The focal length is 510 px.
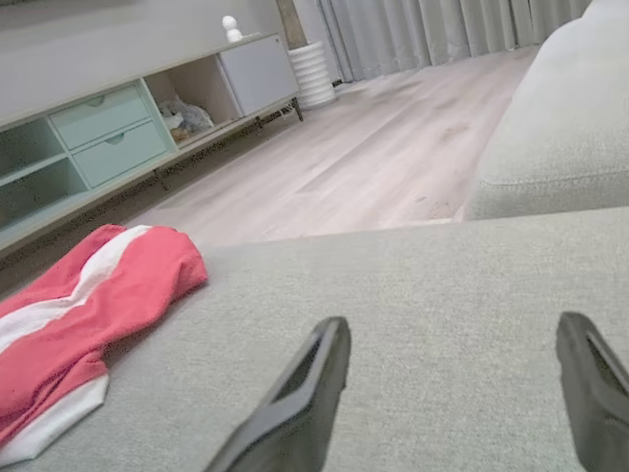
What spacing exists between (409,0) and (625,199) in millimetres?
3502

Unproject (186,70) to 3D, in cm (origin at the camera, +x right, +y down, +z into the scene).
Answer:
(-59.7, -80.3, 284.5)

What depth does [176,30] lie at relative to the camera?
293.5 cm

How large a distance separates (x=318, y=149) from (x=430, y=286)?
2.178m

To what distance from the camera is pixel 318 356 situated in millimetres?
98

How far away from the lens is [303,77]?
10.960ft

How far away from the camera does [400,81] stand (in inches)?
135.33

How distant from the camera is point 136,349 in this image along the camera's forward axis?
367mm

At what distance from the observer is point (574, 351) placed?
85 millimetres

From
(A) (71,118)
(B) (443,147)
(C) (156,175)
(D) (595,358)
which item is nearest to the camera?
(D) (595,358)

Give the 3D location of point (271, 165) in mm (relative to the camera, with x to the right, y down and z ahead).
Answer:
(-177, -309, 2451)

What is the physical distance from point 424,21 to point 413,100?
1.092m

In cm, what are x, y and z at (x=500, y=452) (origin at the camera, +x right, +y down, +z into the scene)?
(6.6, 7.9, 17.1)

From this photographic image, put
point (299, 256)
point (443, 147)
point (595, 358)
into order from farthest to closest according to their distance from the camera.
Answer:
point (443, 147), point (299, 256), point (595, 358)

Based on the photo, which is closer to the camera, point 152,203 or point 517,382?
point 517,382

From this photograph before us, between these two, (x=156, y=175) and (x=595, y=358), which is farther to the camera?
(x=156, y=175)

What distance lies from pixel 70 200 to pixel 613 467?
227.3 centimetres

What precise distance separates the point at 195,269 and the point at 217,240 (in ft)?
4.437

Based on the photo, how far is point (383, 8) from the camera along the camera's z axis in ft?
12.161

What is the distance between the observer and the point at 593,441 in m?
0.072

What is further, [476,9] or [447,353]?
[476,9]

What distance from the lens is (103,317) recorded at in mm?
387

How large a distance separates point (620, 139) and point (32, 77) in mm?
2375
